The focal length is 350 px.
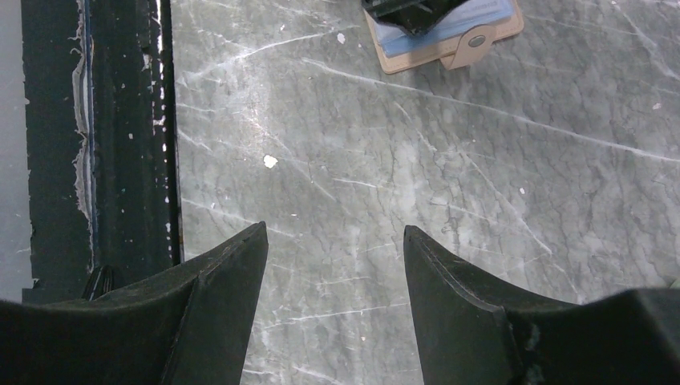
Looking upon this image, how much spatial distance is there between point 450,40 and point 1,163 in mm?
365

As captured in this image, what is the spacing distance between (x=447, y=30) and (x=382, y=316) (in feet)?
0.693

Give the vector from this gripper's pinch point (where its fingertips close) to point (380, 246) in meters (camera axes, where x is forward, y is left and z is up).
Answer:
(0.100, -0.030, -0.021)

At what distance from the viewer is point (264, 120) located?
0.861 feet

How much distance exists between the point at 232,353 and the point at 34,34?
0.329 meters

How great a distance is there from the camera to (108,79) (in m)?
0.275

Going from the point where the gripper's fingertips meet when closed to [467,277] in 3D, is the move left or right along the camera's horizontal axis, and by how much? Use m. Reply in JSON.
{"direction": "right", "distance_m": 0.037}

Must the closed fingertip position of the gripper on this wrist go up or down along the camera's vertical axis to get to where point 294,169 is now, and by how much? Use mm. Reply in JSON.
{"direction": "up", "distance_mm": 34}

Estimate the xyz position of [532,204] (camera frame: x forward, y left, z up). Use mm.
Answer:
(241, -130, -9)

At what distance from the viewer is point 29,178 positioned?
0.896 feet

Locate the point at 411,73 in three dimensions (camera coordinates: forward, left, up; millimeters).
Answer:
(254, -48, 86)

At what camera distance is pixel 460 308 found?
0.074 meters

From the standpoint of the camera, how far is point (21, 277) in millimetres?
270

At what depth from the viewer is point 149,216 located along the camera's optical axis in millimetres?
265

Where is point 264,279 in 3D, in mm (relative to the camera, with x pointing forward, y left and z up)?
(256, 60, -65)

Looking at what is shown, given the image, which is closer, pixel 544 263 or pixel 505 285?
pixel 505 285

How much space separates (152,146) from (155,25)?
0.320ft

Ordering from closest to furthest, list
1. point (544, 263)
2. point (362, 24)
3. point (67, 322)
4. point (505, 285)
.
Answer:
point (67, 322)
point (505, 285)
point (544, 263)
point (362, 24)

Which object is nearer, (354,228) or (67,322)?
(67,322)

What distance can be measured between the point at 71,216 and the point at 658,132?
43.3 centimetres

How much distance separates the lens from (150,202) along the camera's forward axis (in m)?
0.266

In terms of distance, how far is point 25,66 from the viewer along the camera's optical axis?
0.279 m

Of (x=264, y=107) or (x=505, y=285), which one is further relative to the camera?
(x=264, y=107)

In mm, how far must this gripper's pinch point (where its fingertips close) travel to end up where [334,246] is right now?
105

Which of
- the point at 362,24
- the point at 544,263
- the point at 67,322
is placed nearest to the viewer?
the point at 67,322

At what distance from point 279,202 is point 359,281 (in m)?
0.082

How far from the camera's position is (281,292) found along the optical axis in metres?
0.254
